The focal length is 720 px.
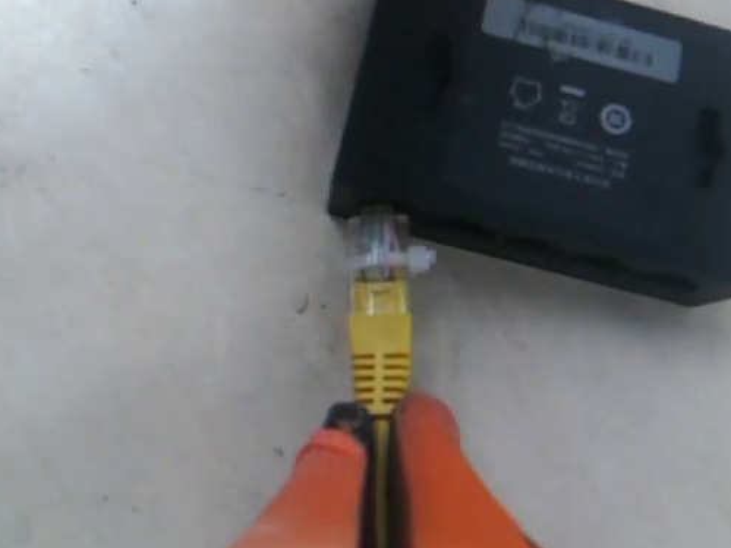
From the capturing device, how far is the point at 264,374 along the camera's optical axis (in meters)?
0.144

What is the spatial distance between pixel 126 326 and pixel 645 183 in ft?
0.337

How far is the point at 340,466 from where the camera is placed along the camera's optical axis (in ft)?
0.304

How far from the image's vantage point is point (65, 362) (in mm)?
141

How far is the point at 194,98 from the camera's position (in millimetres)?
153

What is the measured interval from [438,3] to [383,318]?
0.202 ft

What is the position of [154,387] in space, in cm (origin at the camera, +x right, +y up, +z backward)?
(-4.1, -2.2, -14.1)

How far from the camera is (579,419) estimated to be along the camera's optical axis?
0.148 m

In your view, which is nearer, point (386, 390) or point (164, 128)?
point (386, 390)

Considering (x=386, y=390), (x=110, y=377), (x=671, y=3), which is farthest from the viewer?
(x=671, y=3)

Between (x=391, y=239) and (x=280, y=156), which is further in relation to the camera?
(x=280, y=156)

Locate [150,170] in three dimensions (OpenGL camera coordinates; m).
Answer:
(-0.044, 0.021, -0.149)

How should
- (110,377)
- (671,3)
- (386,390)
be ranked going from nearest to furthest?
(386,390) → (110,377) → (671,3)

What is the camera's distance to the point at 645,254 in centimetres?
13.1

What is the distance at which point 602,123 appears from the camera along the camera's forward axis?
0.443ft

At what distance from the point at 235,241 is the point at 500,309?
0.057 m

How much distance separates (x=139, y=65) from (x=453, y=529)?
0.386 ft

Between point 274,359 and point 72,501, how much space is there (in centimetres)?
4.4

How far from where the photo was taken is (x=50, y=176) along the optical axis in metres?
0.147

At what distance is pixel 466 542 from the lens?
76 mm

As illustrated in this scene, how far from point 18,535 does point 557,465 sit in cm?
10.2

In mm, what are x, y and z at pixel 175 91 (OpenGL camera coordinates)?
(-40, 38, -153)
